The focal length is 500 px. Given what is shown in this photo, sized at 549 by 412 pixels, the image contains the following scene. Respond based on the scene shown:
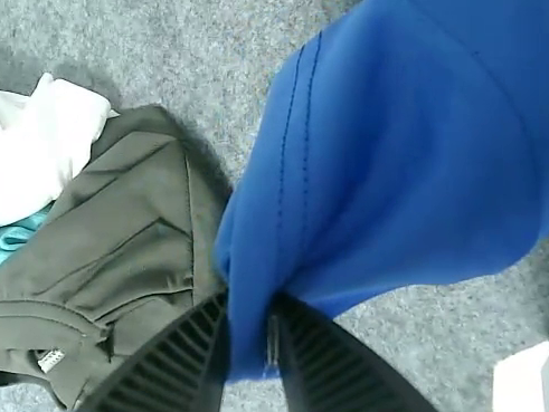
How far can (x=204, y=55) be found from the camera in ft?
0.773

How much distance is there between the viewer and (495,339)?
0.650 feet

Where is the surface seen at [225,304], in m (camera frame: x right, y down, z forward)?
(-0.012, 0.024, 0.125)

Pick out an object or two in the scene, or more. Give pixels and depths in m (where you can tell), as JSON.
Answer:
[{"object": "crumpled olive shirt", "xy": [100, 268], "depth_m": 0.230}, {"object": "grey table", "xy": [154, 11], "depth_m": 0.242}, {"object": "blue shirt", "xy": [456, 113]}]

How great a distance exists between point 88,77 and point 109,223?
8.7 centimetres

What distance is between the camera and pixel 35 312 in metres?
0.234

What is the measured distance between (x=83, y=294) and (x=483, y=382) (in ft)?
0.577

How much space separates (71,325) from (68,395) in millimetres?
58

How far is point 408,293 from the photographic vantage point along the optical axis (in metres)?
0.213

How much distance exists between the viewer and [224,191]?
241 millimetres

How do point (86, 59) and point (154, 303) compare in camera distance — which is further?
point (86, 59)

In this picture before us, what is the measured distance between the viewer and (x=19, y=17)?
280 mm

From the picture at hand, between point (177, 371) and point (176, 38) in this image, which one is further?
point (176, 38)

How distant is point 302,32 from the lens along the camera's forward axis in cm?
21.4

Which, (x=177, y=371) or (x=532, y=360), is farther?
(x=532, y=360)

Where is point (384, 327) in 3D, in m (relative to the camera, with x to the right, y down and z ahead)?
(0.049, 0.055, 0.224)

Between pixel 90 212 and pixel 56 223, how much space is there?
16mm

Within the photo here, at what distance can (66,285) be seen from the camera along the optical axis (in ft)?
0.755
